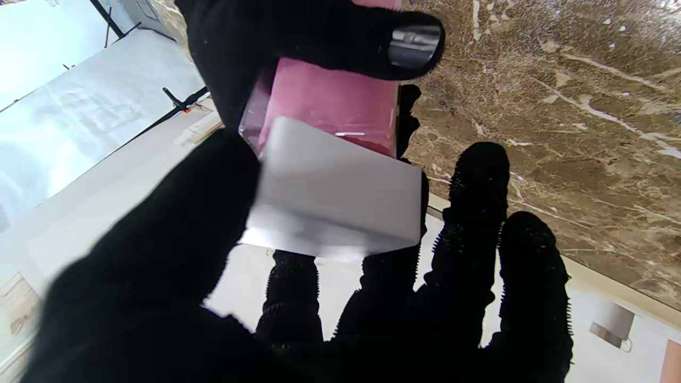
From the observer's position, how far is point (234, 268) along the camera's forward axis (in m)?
0.651

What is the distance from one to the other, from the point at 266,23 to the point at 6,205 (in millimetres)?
2598

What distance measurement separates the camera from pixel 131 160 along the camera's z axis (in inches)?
35.47

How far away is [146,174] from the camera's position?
86.1 cm

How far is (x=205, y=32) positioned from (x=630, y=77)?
32.7cm

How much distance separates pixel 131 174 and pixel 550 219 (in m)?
1.050

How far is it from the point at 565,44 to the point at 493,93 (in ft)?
0.273

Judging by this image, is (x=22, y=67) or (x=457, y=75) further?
(x=22, y=67)

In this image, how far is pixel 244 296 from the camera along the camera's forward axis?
60.8cm

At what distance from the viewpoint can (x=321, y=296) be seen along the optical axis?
1.927 ft

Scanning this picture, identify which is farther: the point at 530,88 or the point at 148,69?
the point at 148,69

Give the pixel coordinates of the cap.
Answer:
(335, 197)

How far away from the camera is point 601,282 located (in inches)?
18.01

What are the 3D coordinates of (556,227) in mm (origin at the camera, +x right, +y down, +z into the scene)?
(311, 47, 426)

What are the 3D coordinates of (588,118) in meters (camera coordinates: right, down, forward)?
(0.244, -0.078, 0.289)

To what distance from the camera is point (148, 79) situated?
2088mm

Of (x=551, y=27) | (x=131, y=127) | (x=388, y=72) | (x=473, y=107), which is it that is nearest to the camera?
(x=388, y=72)

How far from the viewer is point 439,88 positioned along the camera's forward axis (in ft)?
1.219
